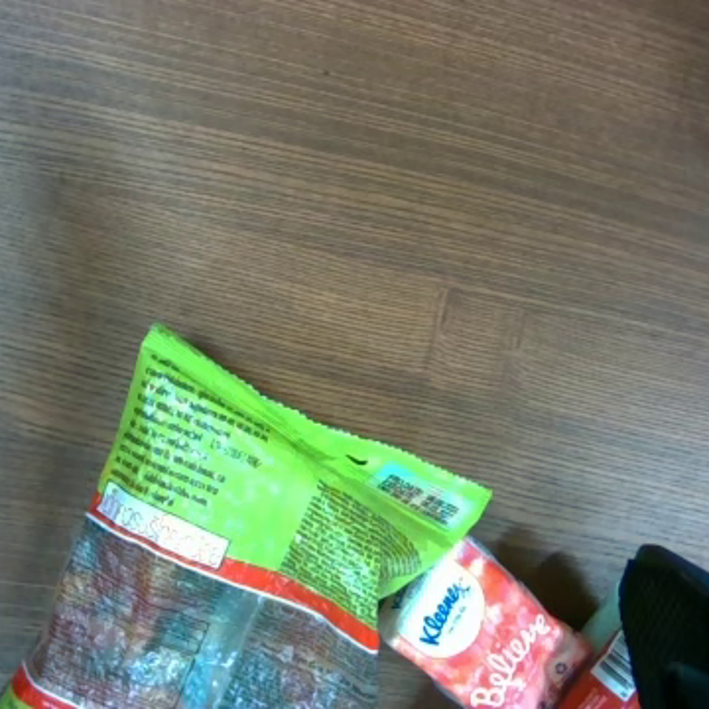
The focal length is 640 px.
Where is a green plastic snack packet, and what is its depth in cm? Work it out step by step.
Position in the image: (268, 518)
Endpoints: (88, 519), (373, 663)
Size in the image = sqrt((373 - 88)^2 + (663 - 519)^2) = 319 px
Real size: about 11.3 cm
Distance = focal length * real size / size in the image = 640 * 11.3 / 319 = 22.7 cm
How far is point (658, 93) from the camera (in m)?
0.29
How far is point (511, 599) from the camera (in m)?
0.25
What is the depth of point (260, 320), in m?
0.26
